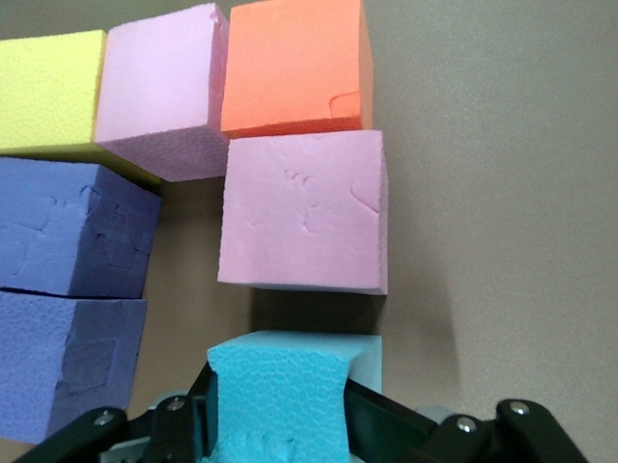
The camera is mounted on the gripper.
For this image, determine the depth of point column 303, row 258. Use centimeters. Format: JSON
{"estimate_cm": 13.6}

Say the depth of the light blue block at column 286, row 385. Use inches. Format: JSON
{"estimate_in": 5.0}

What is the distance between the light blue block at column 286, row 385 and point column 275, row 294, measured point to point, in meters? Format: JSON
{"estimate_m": 0.076}

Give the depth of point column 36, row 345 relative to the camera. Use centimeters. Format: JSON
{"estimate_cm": 15.5}

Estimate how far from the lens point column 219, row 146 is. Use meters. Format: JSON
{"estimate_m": 0.178}

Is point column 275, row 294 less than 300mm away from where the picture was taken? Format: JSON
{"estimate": true}

